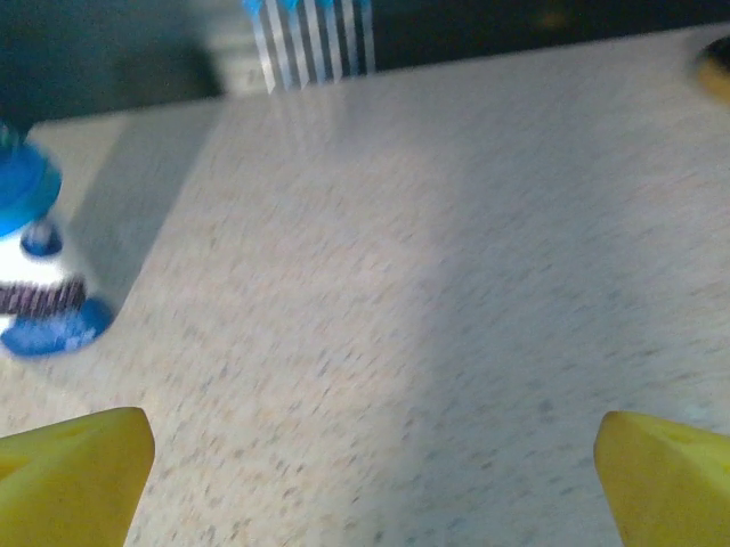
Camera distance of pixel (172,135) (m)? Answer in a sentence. The distance between the lens and pixel (172,135) is 0.434 m.
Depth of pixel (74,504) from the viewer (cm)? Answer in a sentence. The depth of pixel (74,504) is 7.1 cm.
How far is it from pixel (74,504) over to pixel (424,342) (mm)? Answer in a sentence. Pixel (74,504) and pixel (424,342) sit about 185 mm from each other.
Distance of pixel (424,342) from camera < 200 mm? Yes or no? no
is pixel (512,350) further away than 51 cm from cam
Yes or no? no
